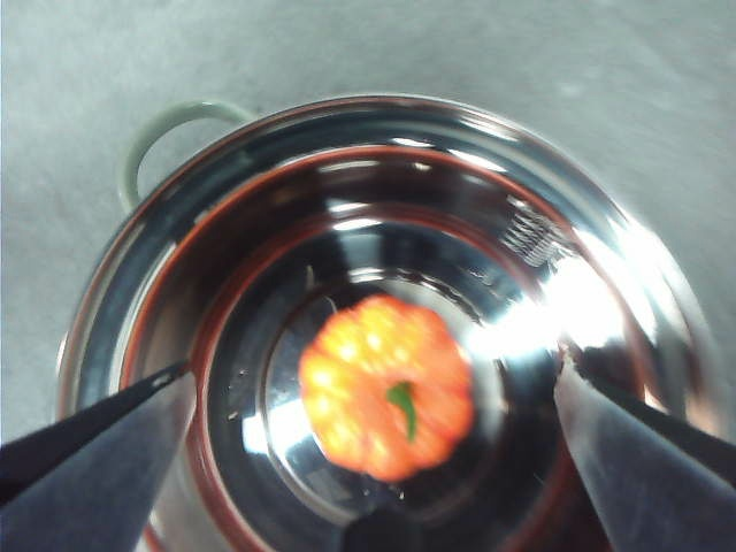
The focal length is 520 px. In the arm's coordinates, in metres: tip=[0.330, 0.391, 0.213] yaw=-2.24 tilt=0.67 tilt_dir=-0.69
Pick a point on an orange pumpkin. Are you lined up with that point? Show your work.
Orange pumpkin: pixel (385, 404)
Spot straight below the gripper: (372, 396)
Error right in the picture: about 0.006 m
Error up in the picture: about -0.003 m
Picture right, in the arm's axes = (cos(yaw), sin(yaw)) = (cos(-2.24), sin(-2.24)) = (-0.620, -0.784)
Picture up, in the arm's axes = (-sin(yaw), cos(yaw)) = (0.784, -0.620)
Move = error right * picture right + error up * picture up = 0.006 * (-0.620, -0.784) + (-0.003) * (0.784, -0.620) = (-0.006, -0.003) m
Goal = tip + move = (0.330, 0.391) + (-0.006, -0.003) = (0.324, 0.388) m
Distance to move = sqrt((-0.006)^2 + (-0.003)^2) = 0.007 m
Lined up (within 0.02 m)? 0.007 < 0.02, so yes
